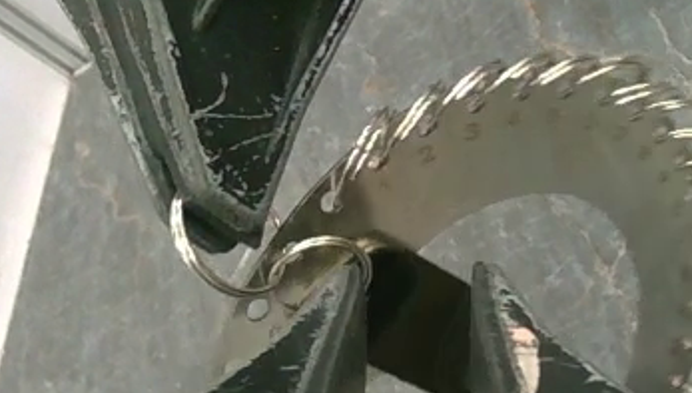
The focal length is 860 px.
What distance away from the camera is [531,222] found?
541mm

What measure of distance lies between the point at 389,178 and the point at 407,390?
38.8cm

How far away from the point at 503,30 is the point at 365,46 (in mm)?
138

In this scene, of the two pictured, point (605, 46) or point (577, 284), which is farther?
point (605, 46)

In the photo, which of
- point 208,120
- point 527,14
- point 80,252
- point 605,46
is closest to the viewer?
point 208,120

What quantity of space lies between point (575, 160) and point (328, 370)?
0.093 m

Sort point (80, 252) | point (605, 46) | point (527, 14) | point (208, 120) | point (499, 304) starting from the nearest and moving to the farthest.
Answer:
point (499, 304), point (208, 120), point (605, 46), point (527, 14), point (80, 252)

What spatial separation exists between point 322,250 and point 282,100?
31 mm

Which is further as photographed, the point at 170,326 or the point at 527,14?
the point at 170,326

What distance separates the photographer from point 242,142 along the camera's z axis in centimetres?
15.1

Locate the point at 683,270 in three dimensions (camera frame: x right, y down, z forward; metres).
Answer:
(0.066, 0.014, 0.164)

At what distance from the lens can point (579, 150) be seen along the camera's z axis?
17.5 cm

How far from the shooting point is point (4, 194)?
967mm

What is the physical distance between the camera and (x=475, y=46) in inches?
25.54

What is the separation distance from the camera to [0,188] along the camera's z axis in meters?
0.963

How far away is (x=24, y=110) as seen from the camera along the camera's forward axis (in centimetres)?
102.7

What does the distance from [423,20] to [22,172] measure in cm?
52.3

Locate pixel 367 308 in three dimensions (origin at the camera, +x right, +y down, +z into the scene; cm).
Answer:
(0.4, 2.0, 15.4)

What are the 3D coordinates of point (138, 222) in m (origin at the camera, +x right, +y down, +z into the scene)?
(-0.190, 0.024, 0.823)

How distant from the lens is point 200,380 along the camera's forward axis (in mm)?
665

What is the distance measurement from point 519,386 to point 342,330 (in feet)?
0.104

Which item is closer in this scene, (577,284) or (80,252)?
(577,284)

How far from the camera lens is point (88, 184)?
0.914 metres
